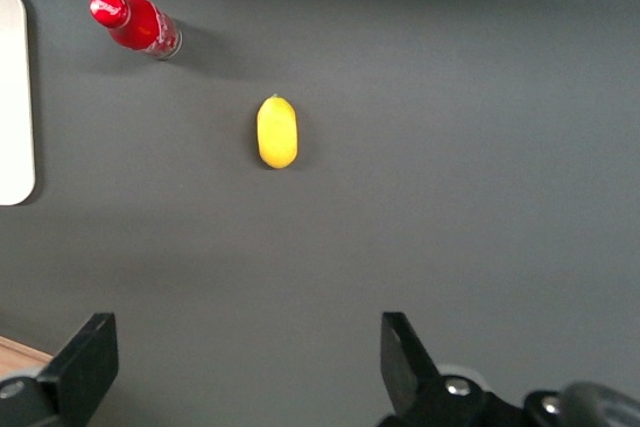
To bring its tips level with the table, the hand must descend 410 millimetres.
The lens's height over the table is 557 millimetres.
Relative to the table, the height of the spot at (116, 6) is 167 millimetres.
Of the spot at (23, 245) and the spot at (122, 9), the spot at (23, 245) is lower.
